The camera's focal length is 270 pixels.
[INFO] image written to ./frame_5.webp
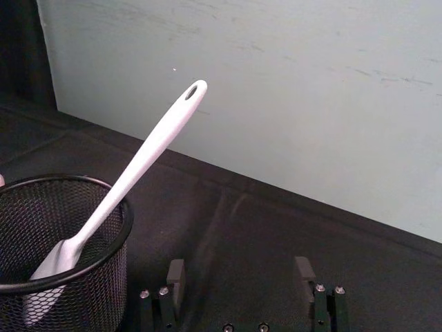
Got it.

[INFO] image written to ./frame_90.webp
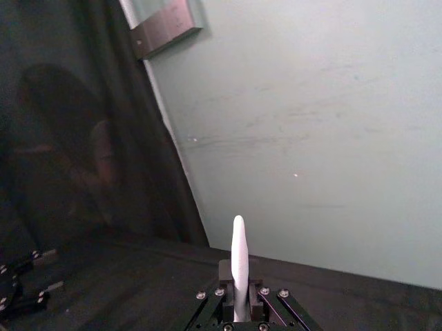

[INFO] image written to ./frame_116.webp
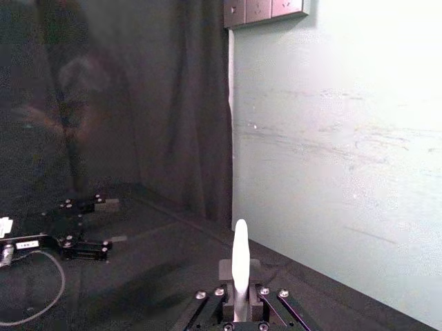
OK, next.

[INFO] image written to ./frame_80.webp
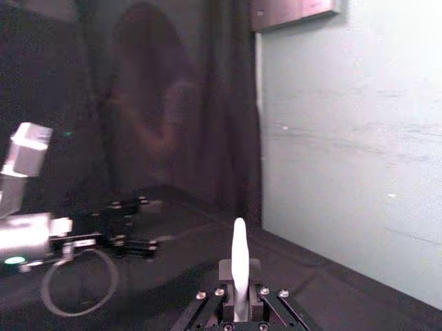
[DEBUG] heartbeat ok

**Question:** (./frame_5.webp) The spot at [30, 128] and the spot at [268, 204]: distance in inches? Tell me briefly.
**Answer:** Around 14.5 inches, point to point.

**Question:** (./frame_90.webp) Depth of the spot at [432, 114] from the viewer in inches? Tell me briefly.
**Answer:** Its depth is about 20.1 inches.

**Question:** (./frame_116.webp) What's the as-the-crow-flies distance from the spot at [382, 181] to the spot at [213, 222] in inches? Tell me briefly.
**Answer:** Close to 16.0 inches.

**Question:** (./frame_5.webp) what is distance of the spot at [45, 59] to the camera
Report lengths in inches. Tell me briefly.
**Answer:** The spot at [45, 59] sits about 30.7 inches away.

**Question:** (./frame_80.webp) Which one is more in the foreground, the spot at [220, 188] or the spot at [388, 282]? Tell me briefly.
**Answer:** Going with the spot at [388, 282].

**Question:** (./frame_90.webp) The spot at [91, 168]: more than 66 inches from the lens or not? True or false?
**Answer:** False.

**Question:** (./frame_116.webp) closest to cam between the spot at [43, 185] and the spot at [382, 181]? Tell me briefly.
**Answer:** The spot at [382, 181] is the nearer one.

